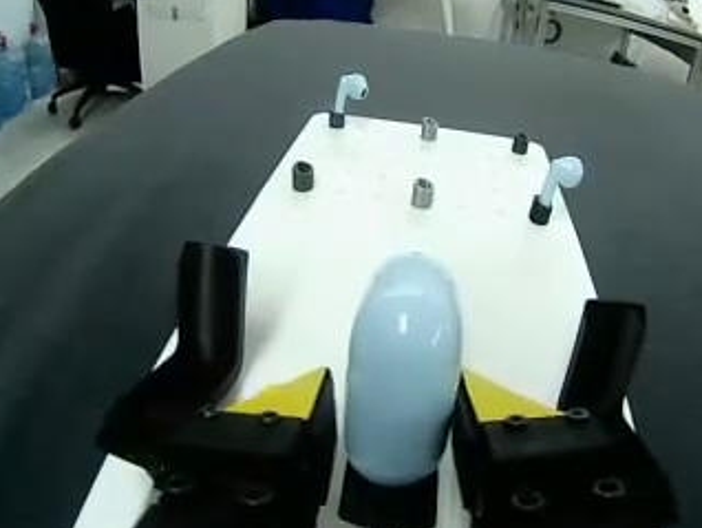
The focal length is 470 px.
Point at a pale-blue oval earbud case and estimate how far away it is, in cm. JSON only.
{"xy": [402, 372], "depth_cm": 8.7}
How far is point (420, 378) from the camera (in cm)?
8.7
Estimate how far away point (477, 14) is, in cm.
284.3
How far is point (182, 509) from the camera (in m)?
0.057
